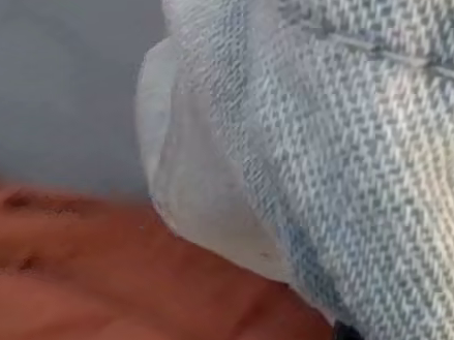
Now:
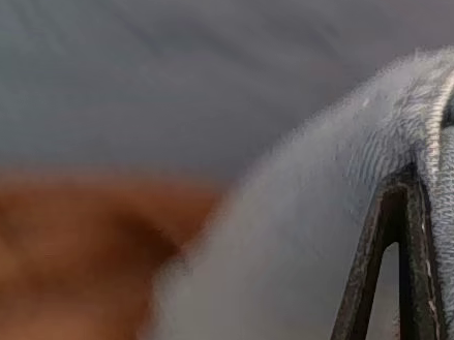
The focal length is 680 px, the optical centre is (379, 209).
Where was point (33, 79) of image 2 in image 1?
[45, 141]
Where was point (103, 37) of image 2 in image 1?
[104, 119]
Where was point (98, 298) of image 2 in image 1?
[53, 297]
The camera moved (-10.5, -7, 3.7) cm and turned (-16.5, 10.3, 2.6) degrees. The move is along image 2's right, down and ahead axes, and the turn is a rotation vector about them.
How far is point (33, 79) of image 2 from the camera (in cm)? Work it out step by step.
Same point in image 1: (45, 141)
Lens distortion: small
Corrected for the turn = (45, 141) rotated by (16.5, -10.3, -2.6) degrees = (-167, -69)
Shift in x = -167 - 33 = -200 px
Pixels from centre = -167 - 379 = -546 px
Depth = (focal length * move right - pixels from centre * move ahead) / shift = (680 * (-10.5) - (-546) * 3.7) / (-200) = (-7140 - (-2020.2)) / (-200) = -5119.8 / (-200) = 25.6 cm
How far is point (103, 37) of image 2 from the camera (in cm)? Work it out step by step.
Same point in image 1: (104, 119)
Lens distortion: small
Corrected for the turn = (104, 119) rotated by (16.5, -10.3, -2.6) degrees = (-95, -97)
Shift in x = -95 - 103 = -198 px
Pixels from centre = -95 - 379 = -474 px
Depth = (focal length * move right - pixels from centre * move ahead) / shift = (680 * (-10.5) - (-474) * 3.7) / (-198) = (-7140 - (-1753.8)) / (-198) = -5386.2 / (-198) = 27.2 cm
